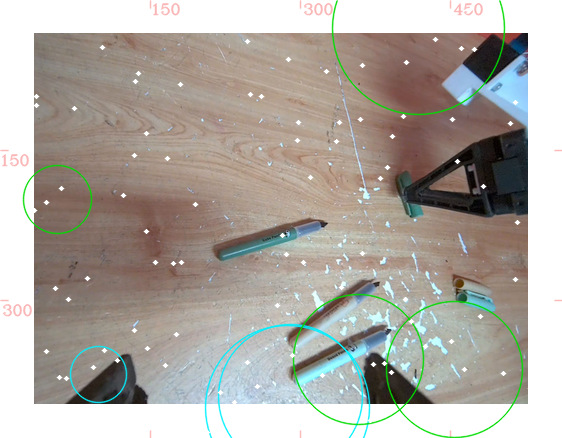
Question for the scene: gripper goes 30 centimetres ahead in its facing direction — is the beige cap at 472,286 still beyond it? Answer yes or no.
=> no
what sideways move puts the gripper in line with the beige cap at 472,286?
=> right by 29.5 centimetres
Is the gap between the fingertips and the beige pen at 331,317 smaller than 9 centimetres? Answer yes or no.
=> no
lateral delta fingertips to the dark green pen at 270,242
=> right by 2.4 centimetres
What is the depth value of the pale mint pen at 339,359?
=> approx. 22.2 centimetres
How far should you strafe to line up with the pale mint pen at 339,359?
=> right by 8.8 centimetres
